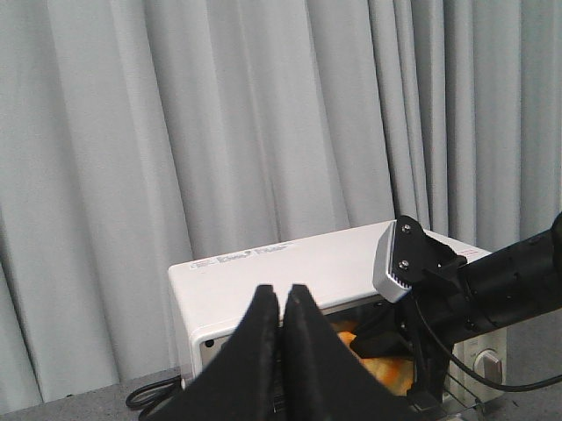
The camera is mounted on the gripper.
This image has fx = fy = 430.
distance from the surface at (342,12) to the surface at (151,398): 0.657 m
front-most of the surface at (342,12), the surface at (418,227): The surface at (418,227)
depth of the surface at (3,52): 0.552 m
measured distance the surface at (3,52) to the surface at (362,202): 0.584 m
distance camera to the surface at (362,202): 0.787 m
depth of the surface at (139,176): 0.640 m
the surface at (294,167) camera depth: 0.716 m
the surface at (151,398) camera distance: 0.603 m
